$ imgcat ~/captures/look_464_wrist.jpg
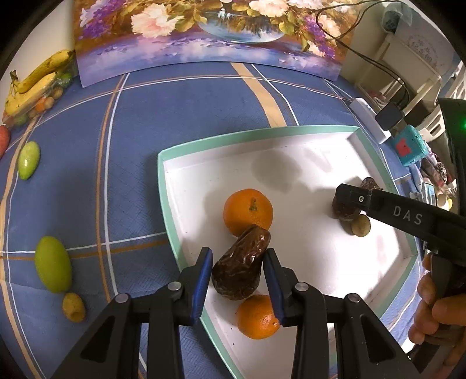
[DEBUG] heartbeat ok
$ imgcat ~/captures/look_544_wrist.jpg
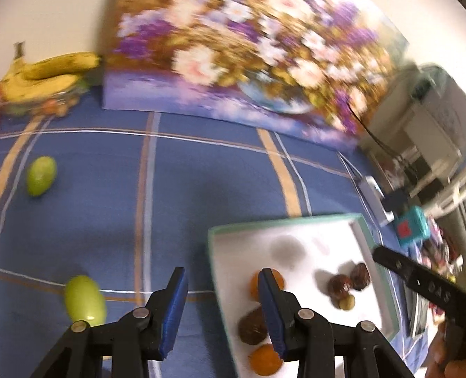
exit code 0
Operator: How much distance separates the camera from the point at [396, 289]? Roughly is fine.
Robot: It's 30 cm away.
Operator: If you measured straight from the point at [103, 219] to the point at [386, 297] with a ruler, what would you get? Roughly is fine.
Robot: 43 cm
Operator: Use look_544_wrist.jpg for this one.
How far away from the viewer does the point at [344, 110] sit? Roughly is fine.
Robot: 42 cm, roughly.
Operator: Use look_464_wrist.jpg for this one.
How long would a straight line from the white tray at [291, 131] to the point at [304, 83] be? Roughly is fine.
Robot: They're about 21 cm apart.
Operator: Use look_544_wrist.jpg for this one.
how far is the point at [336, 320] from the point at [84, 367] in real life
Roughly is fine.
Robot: Somewhere around 29 cm.
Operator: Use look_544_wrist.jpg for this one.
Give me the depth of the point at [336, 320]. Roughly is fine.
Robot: I'd estimate 22 cm.
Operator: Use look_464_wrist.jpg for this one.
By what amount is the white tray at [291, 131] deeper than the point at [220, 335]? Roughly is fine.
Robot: The white tray at [291, 131] is farther by 7 cm.
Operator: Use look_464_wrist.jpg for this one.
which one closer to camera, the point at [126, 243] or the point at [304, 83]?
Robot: That's the point at [126, 243].
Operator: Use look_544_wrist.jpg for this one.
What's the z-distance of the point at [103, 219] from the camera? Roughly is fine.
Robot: The depth is 20 cm.
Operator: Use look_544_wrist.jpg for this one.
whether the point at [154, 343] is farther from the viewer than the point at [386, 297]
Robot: No.
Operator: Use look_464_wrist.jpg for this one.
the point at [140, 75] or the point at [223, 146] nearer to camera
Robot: Looks like the point at [223, 146].
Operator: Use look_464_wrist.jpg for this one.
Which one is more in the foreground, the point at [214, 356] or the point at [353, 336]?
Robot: The point at [353, 336] is closer to the camera.
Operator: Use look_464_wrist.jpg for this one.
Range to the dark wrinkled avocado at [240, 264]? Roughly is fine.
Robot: 10 cm or so.
